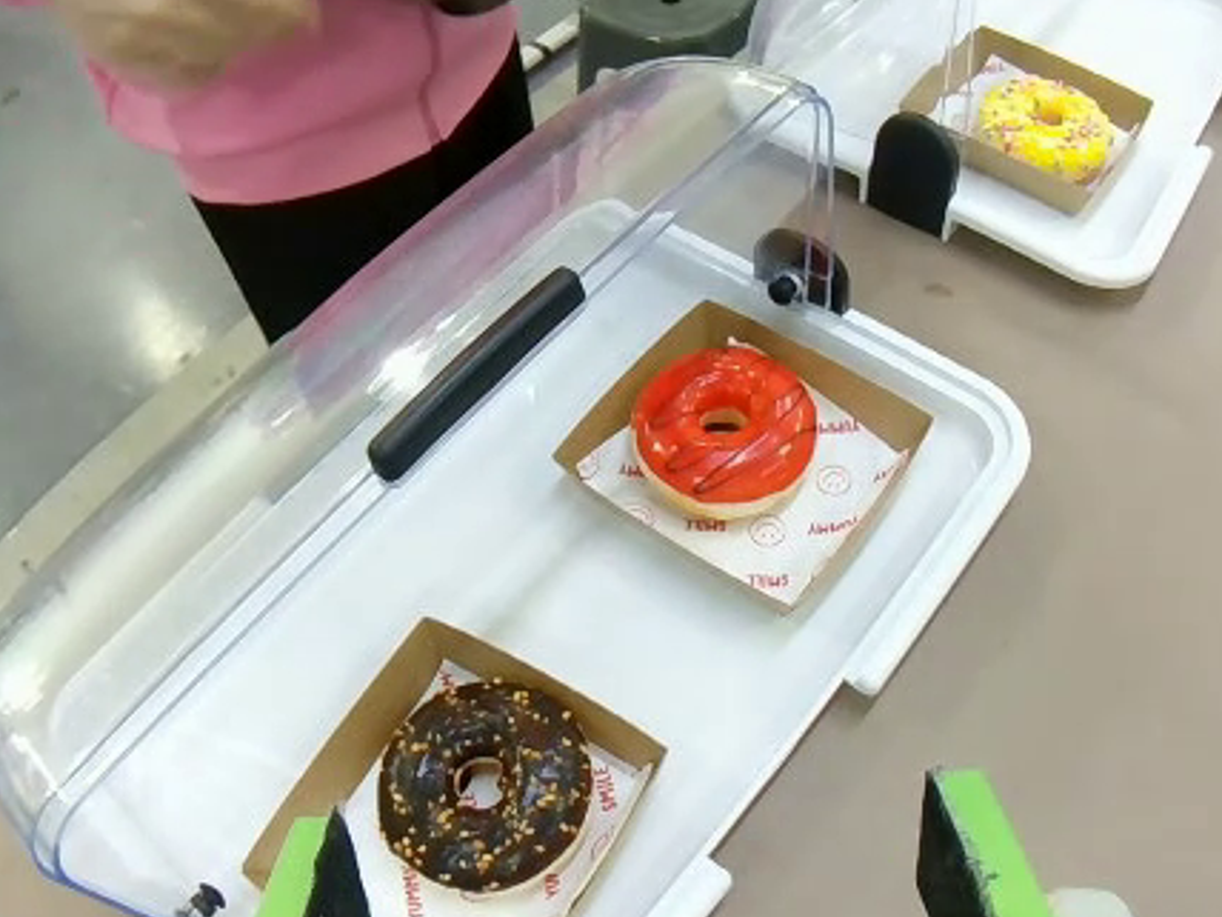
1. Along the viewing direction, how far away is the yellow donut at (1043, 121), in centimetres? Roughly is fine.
~61 centimetres
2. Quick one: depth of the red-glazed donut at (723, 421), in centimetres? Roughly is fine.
~51 centimetres
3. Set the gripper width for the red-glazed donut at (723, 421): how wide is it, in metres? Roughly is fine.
~0.09 metres
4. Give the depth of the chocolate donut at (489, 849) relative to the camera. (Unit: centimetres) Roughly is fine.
~40 centimetres
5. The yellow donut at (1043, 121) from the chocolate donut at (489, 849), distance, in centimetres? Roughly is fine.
~56 centimetres
